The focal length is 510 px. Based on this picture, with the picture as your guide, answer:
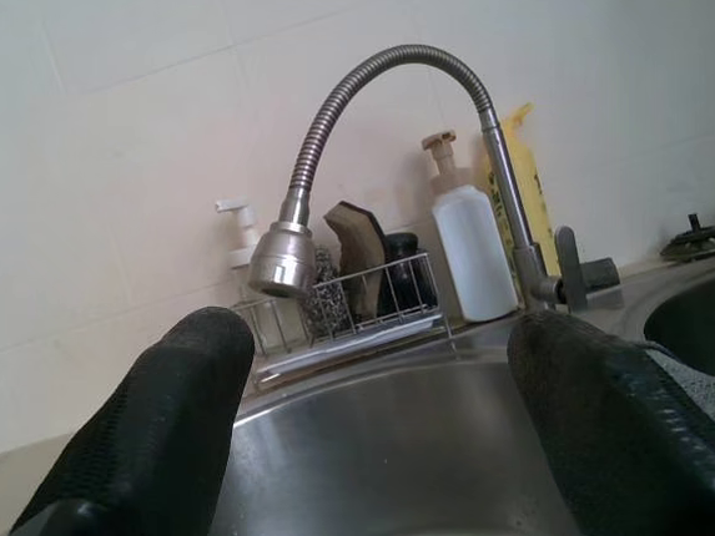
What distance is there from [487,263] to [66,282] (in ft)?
1.46

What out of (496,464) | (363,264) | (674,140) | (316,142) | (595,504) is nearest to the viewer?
(595,504)

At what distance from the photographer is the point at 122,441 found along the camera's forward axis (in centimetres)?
6.0

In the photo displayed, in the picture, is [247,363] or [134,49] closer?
[247,363]

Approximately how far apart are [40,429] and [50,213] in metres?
0.24

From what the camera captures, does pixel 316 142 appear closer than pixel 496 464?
Yes

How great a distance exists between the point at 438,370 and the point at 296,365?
0.14 meters

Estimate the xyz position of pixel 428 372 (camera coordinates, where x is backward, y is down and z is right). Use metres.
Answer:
(-0.441, 0.091, 0.062)

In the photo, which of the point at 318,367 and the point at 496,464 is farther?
the point at 318,367

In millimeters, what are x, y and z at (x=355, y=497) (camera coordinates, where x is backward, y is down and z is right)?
(-443, 203, -3)

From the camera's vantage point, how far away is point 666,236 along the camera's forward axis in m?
0.55

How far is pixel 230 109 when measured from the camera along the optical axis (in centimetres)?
53.6

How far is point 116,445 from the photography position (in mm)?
60

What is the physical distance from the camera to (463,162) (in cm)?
51.9

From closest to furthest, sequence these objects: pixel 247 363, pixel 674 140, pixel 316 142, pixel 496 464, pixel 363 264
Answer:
pixel 247 363 < pixel 316 142 < pixel 496 464 < pixel 363 264 < pixel 674 140

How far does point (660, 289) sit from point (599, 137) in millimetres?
178

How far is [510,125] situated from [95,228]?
17.72 inches

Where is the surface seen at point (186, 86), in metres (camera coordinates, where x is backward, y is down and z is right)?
(-0.533, -0.192, -0.181)

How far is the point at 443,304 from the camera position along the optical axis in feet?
1.63

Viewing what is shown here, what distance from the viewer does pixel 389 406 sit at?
449mm

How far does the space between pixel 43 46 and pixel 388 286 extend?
44.2 cm

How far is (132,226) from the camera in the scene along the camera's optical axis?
54.1 centimetres

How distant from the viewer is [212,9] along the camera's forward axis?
52.9 cm
